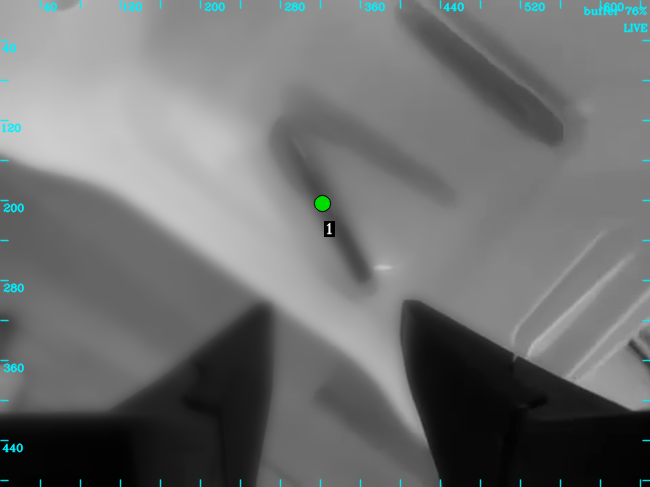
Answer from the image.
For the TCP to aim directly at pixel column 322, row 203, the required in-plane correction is 0.001 metres to the left and 0.005 metres up.
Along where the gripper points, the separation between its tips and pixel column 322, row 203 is 0.090 metres.
